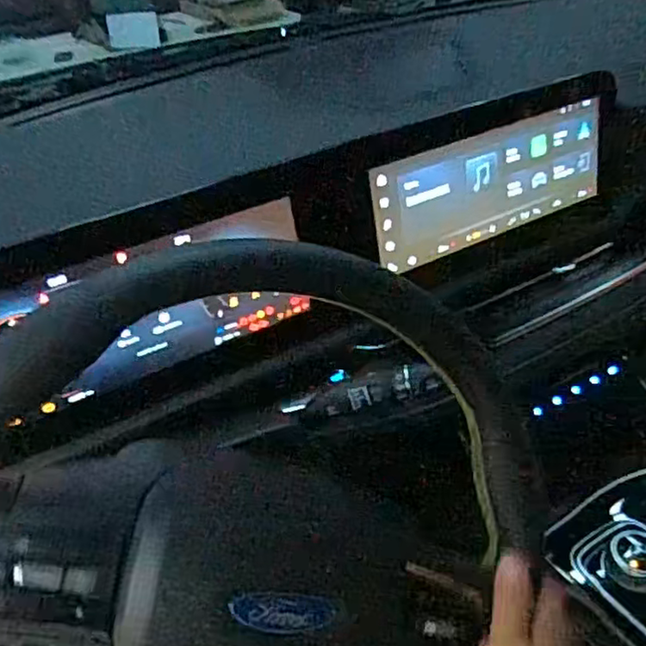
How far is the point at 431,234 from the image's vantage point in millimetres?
632

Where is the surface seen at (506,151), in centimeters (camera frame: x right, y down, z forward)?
(18.5, -17.3, 64.8)

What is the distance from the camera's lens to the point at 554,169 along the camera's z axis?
0.687 metres

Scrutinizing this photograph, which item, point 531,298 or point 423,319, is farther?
point 531,298

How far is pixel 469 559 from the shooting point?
438 millimetres

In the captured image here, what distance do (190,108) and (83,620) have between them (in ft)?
2.505

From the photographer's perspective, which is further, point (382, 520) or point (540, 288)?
point (540, 288)

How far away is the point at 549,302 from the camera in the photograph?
71.9cm

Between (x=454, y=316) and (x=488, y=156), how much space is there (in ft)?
0.536

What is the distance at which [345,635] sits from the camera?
428 mm

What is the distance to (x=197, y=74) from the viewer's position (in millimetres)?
918

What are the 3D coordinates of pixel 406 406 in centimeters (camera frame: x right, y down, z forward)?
(6.2, 6.2, 47.9)

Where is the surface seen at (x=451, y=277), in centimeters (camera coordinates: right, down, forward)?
(13.3, -4.7, 66.3)

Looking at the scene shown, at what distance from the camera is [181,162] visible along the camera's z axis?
0.929 m

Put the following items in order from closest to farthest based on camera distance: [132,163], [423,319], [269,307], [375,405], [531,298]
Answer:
[375,405]
[269,307]
[423,319]
[531,298]
[132,163]

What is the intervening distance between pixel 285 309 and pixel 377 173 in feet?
0.484

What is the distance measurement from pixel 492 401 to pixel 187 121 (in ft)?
1.923

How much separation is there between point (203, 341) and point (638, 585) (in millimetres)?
442

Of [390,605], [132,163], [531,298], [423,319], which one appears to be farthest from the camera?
[132,163]

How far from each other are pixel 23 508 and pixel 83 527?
0.095 feet

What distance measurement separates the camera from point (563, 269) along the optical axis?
727 millimetres

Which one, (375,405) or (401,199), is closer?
(375,405)

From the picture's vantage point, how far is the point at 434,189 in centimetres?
61.8
